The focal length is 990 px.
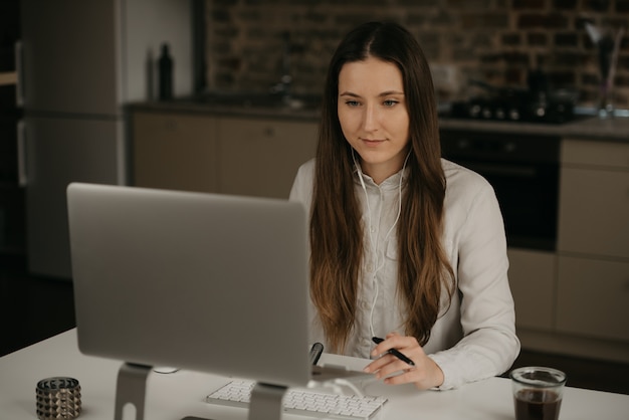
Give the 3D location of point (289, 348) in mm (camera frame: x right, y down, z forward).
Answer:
(-35, 194, 1393)

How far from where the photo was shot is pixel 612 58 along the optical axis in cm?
427

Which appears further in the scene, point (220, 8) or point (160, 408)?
point (220, 8)

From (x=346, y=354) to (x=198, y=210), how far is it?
34.0 inches

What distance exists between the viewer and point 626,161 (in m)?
3.77

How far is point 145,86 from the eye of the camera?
4.87 metres

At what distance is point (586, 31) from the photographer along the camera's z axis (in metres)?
4.38

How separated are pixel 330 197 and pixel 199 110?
8.33ft

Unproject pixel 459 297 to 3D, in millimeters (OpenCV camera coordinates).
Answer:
(315, 190, 2145)

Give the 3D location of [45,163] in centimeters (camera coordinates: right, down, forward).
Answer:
(-134, -23, 495)

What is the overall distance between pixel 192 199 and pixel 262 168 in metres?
3.13

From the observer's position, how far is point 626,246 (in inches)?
151

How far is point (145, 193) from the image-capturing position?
1.45 metres

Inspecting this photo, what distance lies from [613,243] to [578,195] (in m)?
0.23

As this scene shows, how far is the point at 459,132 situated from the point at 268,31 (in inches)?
57.0

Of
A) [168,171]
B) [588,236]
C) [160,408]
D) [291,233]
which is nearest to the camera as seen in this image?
[291,233]

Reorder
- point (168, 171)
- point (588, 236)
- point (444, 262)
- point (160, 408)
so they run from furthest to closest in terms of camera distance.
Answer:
point (168, 171) → point (588, 236) → point (444, 262) → point (160, 408)

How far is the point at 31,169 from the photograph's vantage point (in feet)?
16.4

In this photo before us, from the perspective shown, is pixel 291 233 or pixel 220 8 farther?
pixel 220 8

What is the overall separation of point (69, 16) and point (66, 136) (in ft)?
1.89

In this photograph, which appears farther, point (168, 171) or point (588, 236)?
point (168, 171)

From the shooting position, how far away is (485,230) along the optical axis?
2074 mm

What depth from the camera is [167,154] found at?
4.74 metres
